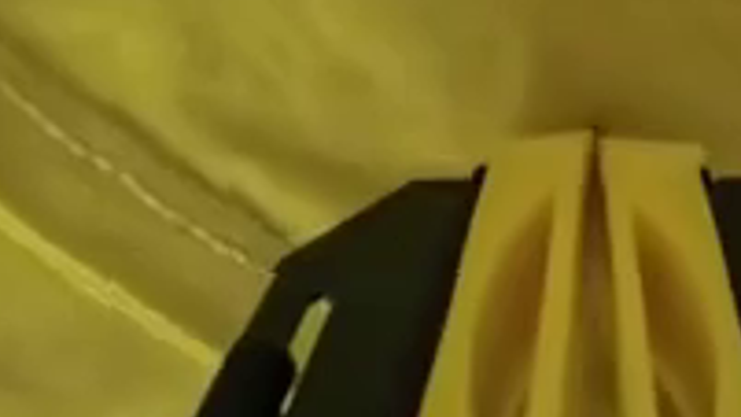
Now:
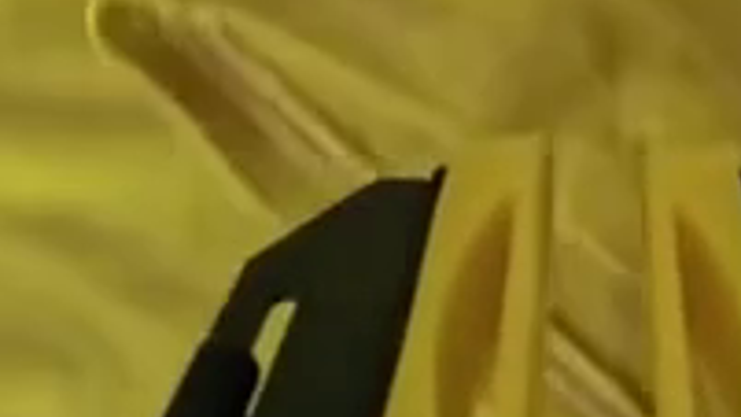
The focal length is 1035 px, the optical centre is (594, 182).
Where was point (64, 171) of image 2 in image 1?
out of view
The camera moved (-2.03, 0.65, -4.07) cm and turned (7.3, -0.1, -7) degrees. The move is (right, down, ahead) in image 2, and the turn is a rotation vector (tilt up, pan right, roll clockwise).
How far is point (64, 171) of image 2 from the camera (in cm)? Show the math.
Same point in image 1: out of view, so can't triangulate
Depth ~ 14.2 cm
